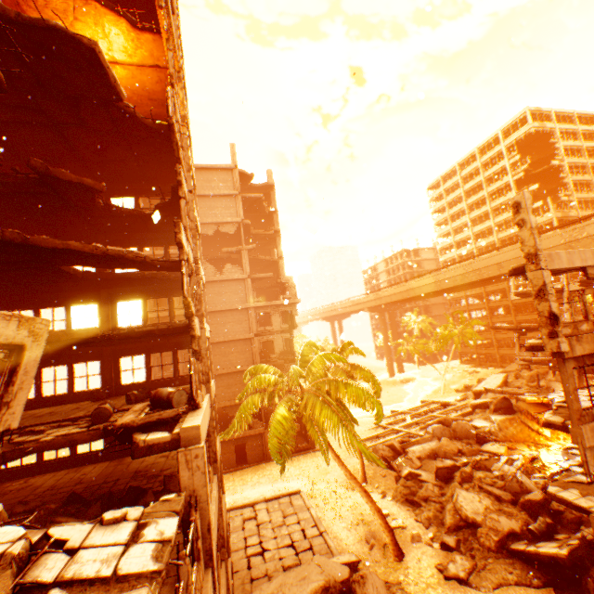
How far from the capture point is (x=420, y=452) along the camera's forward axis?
79.1 feet

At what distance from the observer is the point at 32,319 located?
15.2 feet

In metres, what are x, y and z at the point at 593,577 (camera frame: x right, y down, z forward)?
(10.92, 10.34, 10.94)

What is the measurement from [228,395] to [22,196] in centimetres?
2270

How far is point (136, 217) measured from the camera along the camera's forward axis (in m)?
14.9

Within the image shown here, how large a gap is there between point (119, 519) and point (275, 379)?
12.6 metres

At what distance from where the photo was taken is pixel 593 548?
1287 centimetres

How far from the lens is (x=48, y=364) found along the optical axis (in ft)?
48.9

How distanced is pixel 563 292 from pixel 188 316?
98.5 feet

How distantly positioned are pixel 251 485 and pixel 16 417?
24.6m

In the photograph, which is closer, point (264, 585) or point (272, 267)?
point (264, 585)

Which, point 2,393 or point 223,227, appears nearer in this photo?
point 2,393

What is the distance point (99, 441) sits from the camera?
40344mm

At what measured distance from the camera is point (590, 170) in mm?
48594

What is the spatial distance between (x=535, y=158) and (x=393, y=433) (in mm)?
59122

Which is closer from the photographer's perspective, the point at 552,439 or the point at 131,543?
the point at 131,543

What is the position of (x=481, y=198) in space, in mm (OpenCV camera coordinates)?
(35494, -19043, 57219)

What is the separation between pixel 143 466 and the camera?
1330 centimetres

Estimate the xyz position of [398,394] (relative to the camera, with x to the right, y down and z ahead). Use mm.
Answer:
(20275, 19534, 59250)

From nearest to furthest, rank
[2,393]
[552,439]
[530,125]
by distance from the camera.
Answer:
[2,393]
[552,439]
[530,125]

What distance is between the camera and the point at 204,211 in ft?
104

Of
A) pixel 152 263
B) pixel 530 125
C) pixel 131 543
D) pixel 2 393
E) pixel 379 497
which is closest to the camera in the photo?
pixel 131 543

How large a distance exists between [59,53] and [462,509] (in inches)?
993
